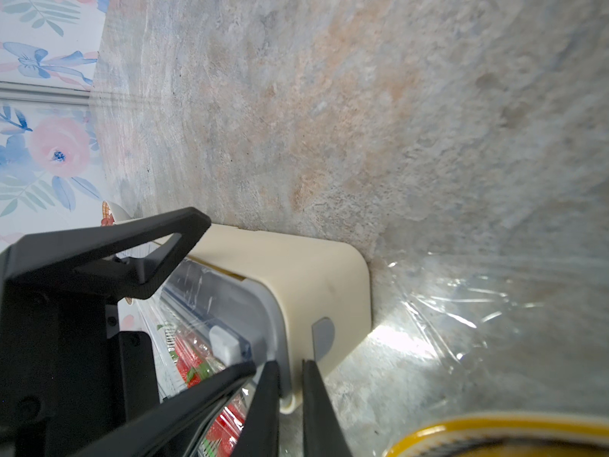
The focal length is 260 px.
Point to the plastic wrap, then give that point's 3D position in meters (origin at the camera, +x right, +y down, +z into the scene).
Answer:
(459, 312), at (0.063, 0.032, 0.106)

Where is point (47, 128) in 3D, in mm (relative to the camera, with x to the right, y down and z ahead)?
(-645, -235, 624)

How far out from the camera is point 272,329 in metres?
0.092

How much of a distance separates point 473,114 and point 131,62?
41.3cm

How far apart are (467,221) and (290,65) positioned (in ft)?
0.385

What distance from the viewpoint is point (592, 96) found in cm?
7.2

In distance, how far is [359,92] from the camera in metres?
0.118

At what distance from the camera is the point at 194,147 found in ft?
0.817

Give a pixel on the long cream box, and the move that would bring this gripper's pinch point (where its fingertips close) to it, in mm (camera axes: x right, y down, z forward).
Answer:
(303, 272), offset (1, -34, 12)

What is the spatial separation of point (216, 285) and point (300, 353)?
1.80 inches

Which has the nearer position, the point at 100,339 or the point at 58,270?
the point at 58,270

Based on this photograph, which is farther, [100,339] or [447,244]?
[100,339]

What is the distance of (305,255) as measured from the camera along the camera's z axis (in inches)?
4.80

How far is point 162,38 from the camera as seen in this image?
25.4 cm

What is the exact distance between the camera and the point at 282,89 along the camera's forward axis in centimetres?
15.2

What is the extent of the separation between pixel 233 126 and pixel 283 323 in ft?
0.506

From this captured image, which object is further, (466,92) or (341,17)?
(341,17)

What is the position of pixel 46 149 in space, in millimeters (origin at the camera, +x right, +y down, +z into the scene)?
(-647, -184, 623)

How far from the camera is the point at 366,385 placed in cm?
15.0
